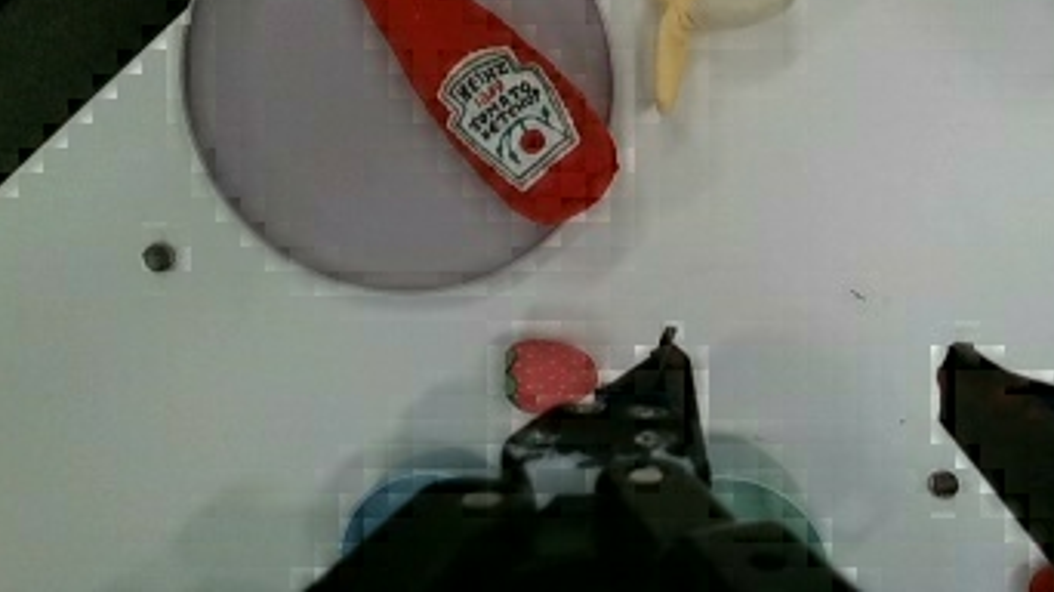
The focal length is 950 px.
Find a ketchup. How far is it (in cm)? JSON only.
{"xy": [479, 109], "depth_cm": 49.2}
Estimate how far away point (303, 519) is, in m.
0.561
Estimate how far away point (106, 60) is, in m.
1.155
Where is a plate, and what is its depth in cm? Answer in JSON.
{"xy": [278, 161], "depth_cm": 55.8}
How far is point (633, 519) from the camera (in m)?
0.100
